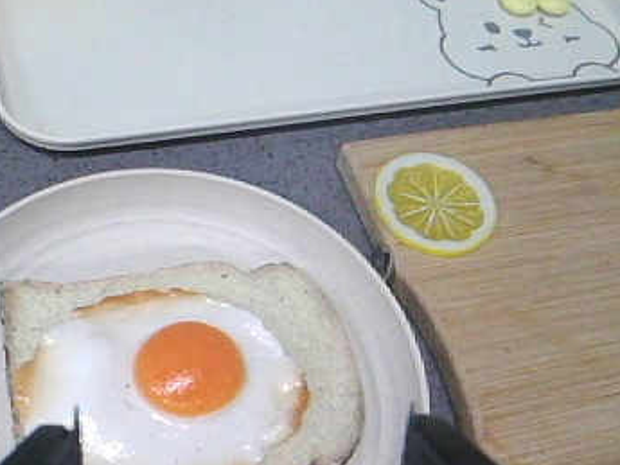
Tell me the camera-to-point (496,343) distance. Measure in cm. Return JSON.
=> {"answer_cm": 37.9}
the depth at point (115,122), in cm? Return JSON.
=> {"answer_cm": 42.7}
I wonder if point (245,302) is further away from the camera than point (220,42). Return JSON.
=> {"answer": false}
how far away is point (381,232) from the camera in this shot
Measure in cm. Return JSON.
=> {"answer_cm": 40.3}
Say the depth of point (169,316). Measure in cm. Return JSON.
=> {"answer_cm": 33.9}
